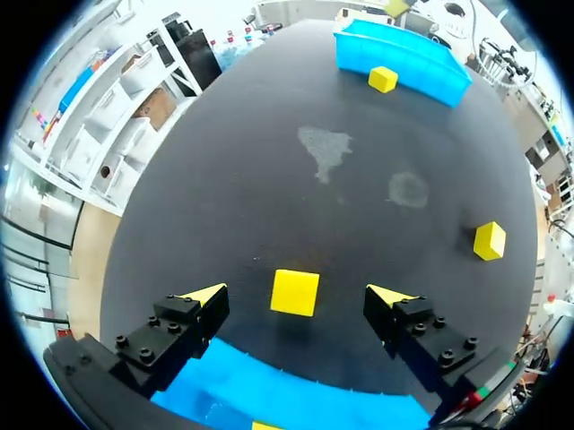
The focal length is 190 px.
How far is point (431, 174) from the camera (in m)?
0.167
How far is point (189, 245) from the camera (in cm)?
17.4
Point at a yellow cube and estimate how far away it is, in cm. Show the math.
Position in the image: (293, 296)
Opposite edges: (272, 288), (316, 295)
Size in the image = √((316 − 272)² + (295 − 288)²) = 45 px
Actual size ≈ 3.1 cm
Distance = focal length × actual size / size in the image = 190 × 3.1 / 45 = 13.1 cm
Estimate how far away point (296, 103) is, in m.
0.216
